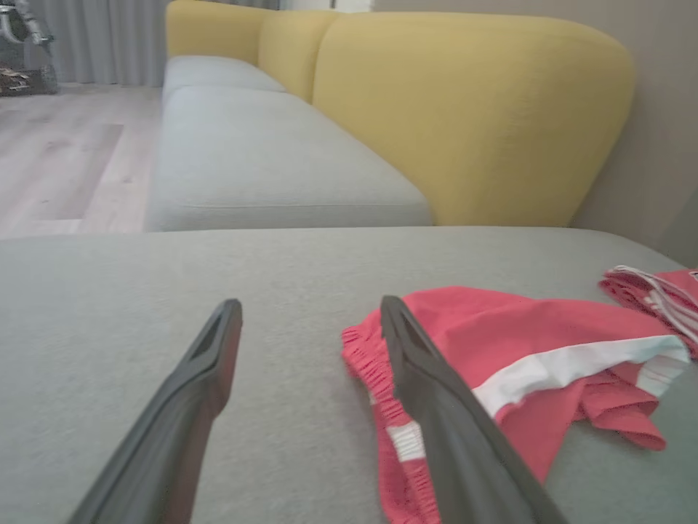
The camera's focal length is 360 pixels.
Prompt: Depth check: which is nearer the camera, the spot at 230,456 or the spot at 677,317?
Response: The spot at 230,456 is the nearer one.

Prompt: Quick one: depth of the spot at 87,113 in centimeters?
Response: 210.2 centimeters from the camera.

Prompt: Estimate the camera's range to the spot at 239,179. Use centimeters.
Response: That's 64.1 centimeters.

Prompt: Depth-wise, which is further back, the spot at 267,183 or the spot at 627,410?
Response: The spot at 267,183 is farther.

